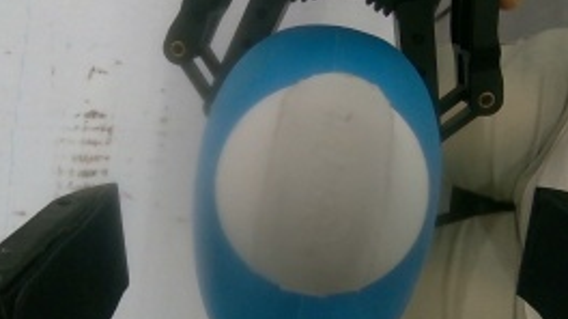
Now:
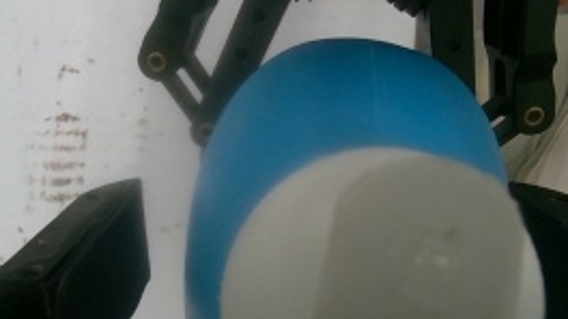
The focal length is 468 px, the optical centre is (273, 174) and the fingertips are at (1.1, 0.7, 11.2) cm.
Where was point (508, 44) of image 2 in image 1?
[464, 39]
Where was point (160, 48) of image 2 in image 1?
[181, 38]
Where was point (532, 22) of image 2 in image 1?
[479, 19]
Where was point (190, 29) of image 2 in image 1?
[206, 24]
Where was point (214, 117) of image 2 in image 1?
[218, 87]
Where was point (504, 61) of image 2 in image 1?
[462, 54]
